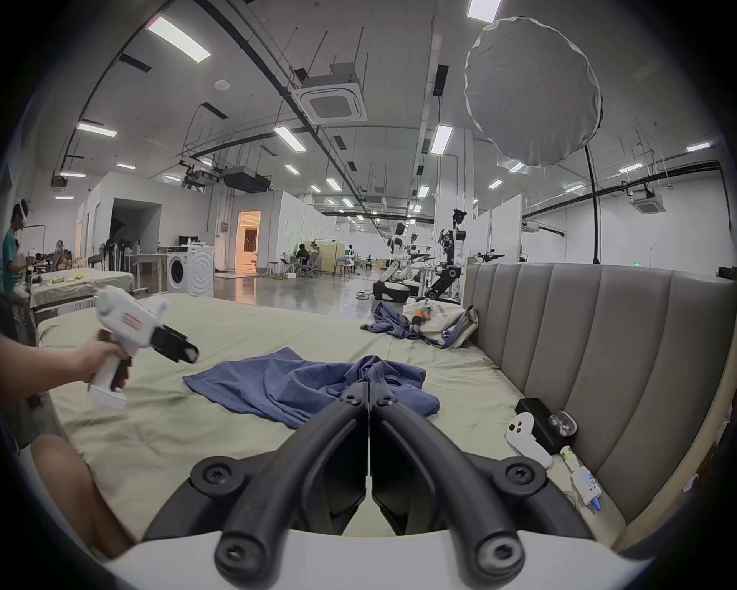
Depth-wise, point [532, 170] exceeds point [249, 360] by 15.4 feet.
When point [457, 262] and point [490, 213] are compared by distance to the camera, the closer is point [457, 262].
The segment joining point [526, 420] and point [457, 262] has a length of 7.6 feet.
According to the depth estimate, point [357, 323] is 3.5 feet from the camera.
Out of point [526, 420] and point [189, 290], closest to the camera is point [526, 420].
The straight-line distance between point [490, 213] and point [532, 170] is 16.9 feet.
